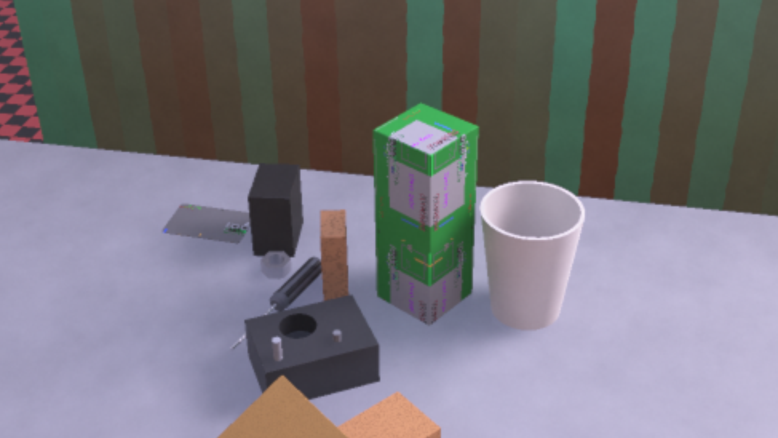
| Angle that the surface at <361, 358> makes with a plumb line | 0° |
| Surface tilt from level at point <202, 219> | 0° |
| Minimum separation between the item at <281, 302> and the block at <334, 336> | 0.009 m |
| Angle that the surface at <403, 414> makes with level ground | 0° |
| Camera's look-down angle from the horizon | 35° |
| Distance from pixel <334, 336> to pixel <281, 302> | 0.107 m |
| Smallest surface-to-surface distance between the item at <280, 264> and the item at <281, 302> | 0.013 m |
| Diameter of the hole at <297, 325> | 0.032 m |
